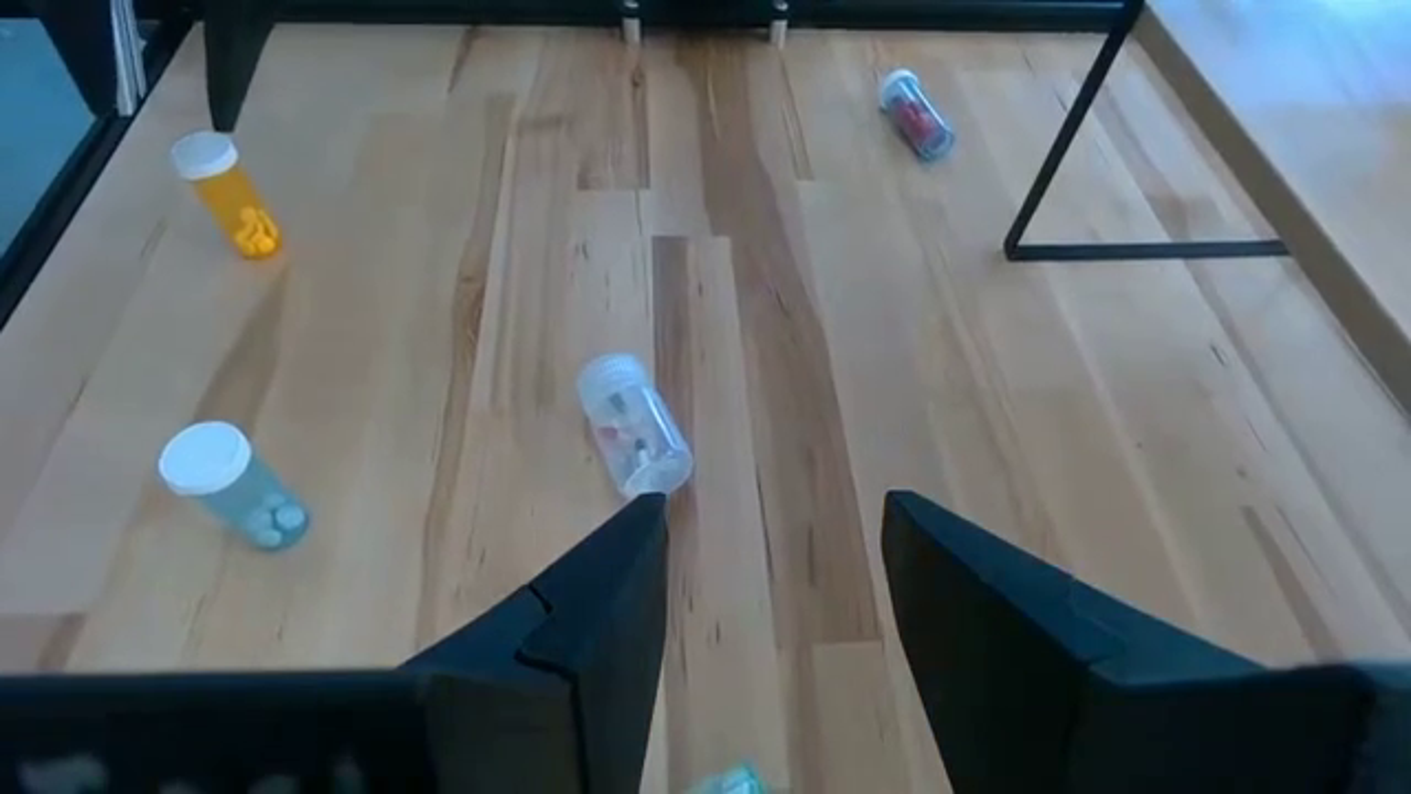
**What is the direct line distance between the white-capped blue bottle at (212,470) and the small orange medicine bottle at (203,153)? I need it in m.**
0.180 m.

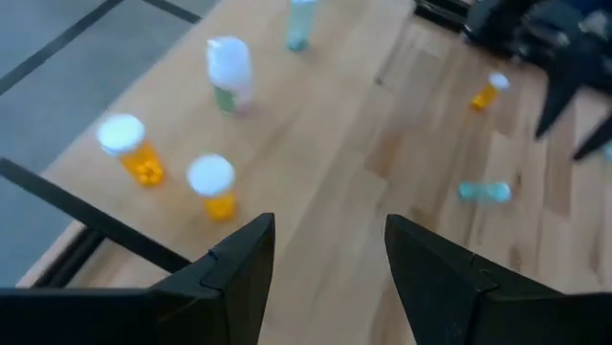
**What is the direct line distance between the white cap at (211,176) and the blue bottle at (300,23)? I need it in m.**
0.197 m.

